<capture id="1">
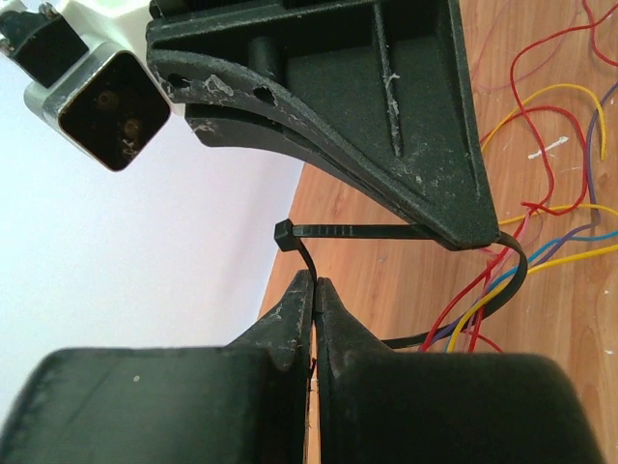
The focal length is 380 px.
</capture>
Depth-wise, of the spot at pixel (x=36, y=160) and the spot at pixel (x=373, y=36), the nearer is the spot at pixel (x=373, y=36).
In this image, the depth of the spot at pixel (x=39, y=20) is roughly 13.4 cm.
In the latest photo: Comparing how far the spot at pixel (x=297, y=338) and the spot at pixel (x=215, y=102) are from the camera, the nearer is the spot at pixel (x=297, y=338).
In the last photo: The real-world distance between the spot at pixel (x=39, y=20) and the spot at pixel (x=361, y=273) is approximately 30.6 cm.
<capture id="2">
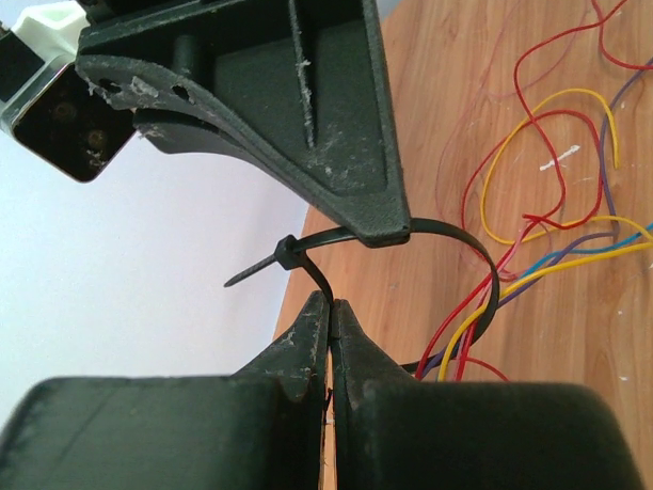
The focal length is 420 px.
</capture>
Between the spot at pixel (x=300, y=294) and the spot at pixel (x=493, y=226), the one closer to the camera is the spot at pixel (x=493, y=226).
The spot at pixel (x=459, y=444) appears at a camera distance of 3.1 cm.
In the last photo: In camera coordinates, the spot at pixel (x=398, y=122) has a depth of 46.6 cm.
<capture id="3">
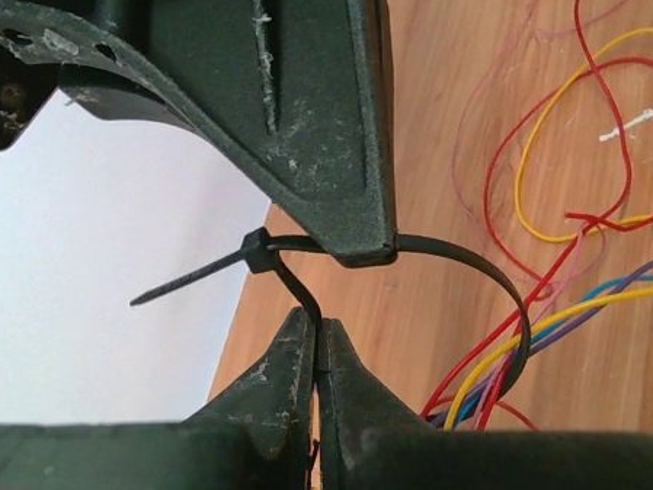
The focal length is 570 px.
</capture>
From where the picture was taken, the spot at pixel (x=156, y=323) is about 56.8 cm away.
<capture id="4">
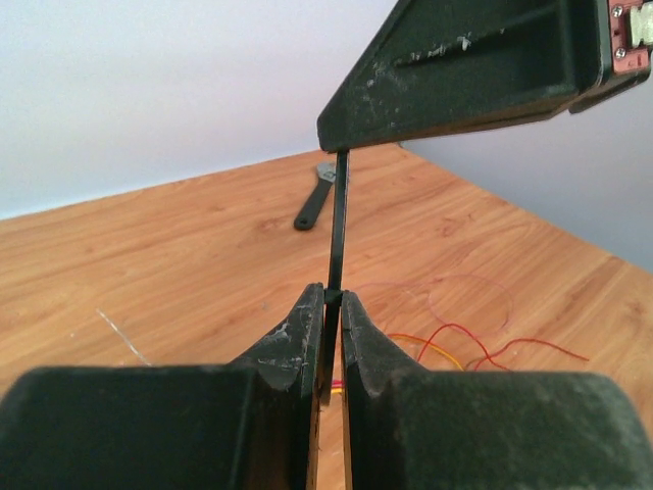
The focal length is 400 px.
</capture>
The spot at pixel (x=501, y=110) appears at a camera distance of 12.2 cm.
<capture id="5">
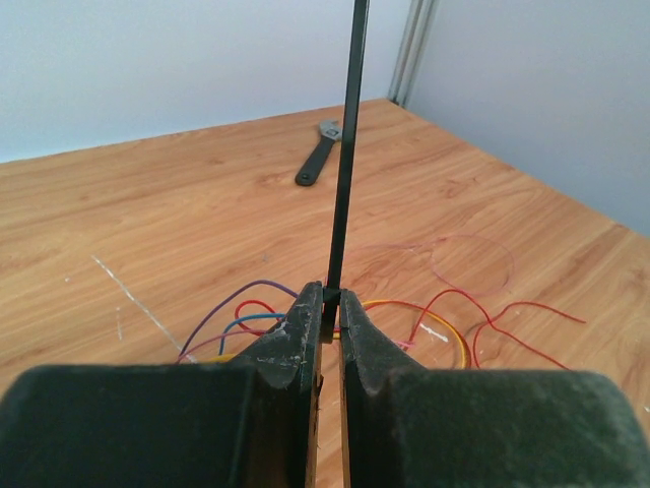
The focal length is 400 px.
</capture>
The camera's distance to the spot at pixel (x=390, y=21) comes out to 69.8 cm.
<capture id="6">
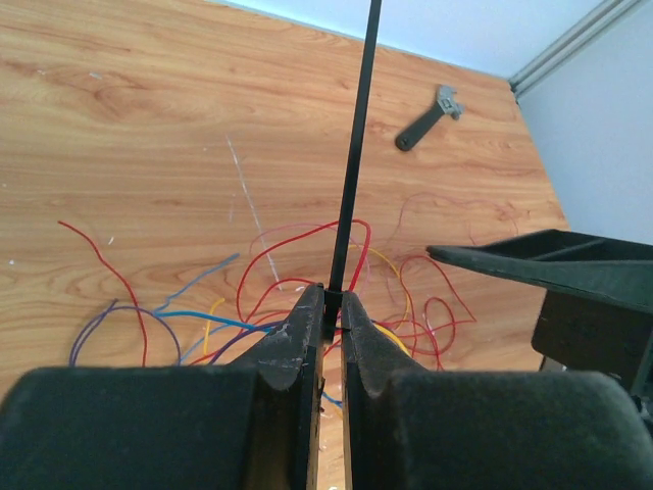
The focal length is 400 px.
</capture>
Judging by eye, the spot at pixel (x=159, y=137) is 36.8 cm from the camera.
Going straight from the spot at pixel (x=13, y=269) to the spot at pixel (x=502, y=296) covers 51.3 cm.
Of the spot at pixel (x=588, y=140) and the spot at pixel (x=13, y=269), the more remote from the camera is the spot at pixel (x=588, y=140).
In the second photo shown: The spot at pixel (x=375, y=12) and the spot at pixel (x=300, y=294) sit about 44.7 cm from each other.
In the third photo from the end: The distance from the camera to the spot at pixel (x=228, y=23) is 50.5 cm.
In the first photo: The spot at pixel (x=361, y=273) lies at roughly 37.7 cm from the camera.
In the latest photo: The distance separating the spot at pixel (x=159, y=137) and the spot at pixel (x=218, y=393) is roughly 38.2 cm.
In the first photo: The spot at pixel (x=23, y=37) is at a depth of 13.1 cm.
